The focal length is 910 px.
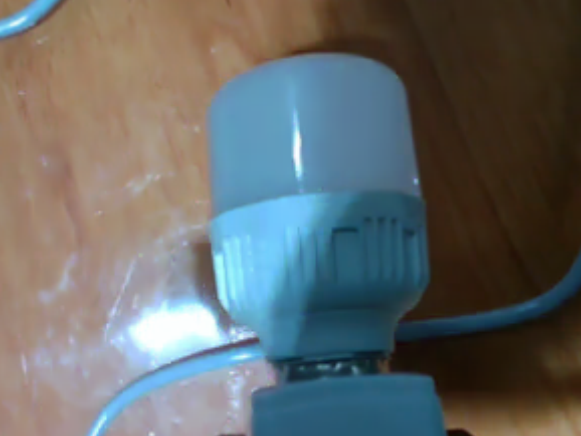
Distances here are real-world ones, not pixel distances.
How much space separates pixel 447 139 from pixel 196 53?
0.335ft

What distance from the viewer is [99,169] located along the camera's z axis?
35.4cm

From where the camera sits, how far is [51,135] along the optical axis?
1.156 ft

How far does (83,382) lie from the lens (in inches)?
14.01

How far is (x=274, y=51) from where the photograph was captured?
355 millimetres

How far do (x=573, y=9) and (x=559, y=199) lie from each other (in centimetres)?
7.1

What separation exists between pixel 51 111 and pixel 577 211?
206 millimetres

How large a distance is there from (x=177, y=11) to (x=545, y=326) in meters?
0.187

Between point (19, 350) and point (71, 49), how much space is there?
0.122m

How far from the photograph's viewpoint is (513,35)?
1.176 feet

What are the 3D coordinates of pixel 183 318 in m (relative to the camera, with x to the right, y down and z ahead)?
(-0.042, 0.040, 0.357)

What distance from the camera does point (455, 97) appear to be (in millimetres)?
358

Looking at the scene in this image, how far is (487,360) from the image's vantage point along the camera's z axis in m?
0.362

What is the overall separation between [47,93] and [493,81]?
17.2 centimetres

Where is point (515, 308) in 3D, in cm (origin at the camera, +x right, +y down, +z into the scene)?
(8.5, 3.5, 36.0)

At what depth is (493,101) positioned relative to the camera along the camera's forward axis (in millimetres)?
359

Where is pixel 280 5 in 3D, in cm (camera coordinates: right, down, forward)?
(-0.4, -8.2, 35.5)

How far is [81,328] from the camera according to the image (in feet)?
1.165
